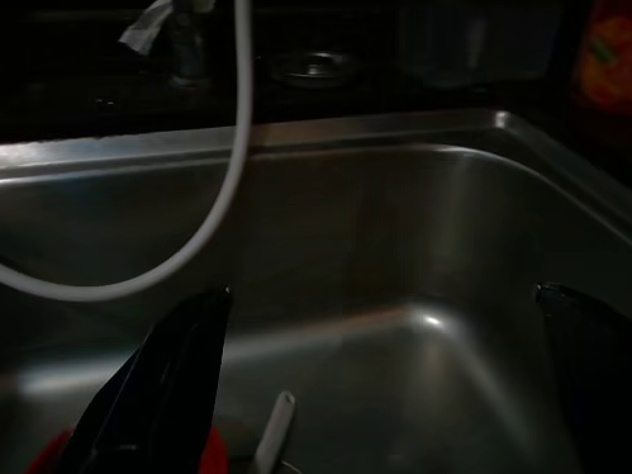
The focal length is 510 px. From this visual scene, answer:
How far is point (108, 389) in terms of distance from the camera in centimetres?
7.8

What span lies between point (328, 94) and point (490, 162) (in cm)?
13.9

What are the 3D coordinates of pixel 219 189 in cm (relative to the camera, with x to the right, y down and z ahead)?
(-7.2, -3.7, 38.9)

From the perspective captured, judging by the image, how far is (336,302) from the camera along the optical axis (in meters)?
0.456

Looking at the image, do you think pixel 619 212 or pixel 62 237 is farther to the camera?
pixel 62 237

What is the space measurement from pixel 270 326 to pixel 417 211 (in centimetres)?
16.0

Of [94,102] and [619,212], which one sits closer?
[619,212]

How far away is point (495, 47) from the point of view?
412mm

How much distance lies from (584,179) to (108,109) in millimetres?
346

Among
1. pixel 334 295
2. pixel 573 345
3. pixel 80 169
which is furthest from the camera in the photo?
pixel 334 295

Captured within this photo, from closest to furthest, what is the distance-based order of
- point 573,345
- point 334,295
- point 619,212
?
point 573,345, point 619,212, point 334,295

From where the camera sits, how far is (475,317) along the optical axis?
444 millimetres

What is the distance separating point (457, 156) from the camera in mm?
405

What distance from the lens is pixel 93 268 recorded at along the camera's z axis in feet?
1.284

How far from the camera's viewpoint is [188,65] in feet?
1.278

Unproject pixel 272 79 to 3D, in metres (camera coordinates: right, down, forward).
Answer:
(-0.034, -0.128, 0.413)

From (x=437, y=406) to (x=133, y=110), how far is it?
33.1cm

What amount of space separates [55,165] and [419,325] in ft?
1.044

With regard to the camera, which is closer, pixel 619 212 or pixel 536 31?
pixel 619 212

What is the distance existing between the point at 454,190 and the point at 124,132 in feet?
0.841

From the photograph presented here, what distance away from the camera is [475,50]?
40.9 centimetres

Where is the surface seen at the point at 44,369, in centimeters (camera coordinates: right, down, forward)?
(-20.9, 10.2, 41.1)

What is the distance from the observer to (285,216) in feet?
1.337
